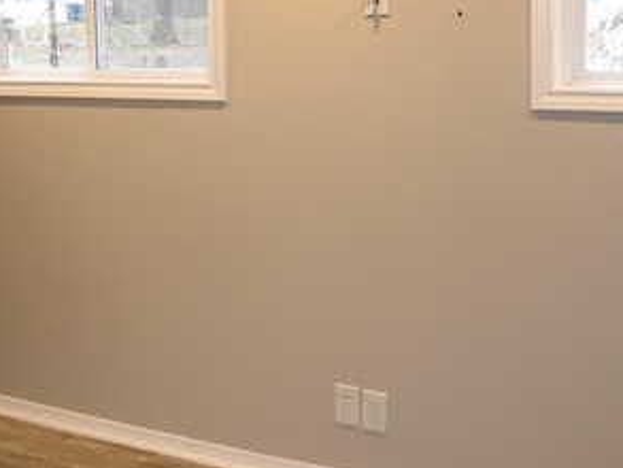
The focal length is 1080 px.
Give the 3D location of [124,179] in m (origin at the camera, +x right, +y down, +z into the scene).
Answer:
(-0.63, -0.18, 3.59)

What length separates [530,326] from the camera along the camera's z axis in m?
3.07

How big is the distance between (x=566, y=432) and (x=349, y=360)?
25.8 inches

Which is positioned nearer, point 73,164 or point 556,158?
point 556,158

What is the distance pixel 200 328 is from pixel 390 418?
27.4 inches

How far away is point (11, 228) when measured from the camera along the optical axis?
387cm

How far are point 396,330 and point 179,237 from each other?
791mm

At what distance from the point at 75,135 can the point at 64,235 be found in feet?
1.19

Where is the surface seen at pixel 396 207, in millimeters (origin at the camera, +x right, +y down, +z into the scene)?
(242, -77, 3162)

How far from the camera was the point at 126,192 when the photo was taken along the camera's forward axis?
3.60 m

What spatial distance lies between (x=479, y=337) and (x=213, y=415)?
0.97 metres

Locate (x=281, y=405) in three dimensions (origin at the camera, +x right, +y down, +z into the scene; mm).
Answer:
(-96, 545, 3455)

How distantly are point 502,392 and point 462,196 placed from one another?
57cm

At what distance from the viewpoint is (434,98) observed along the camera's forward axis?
121 inches

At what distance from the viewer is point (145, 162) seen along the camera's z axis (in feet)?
11.6

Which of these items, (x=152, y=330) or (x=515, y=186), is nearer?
(x=515, y=186)

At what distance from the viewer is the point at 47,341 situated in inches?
153

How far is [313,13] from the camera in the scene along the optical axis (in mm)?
3185

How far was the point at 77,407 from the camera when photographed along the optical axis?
12.7 feet

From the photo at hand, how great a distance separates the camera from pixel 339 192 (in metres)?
3.23
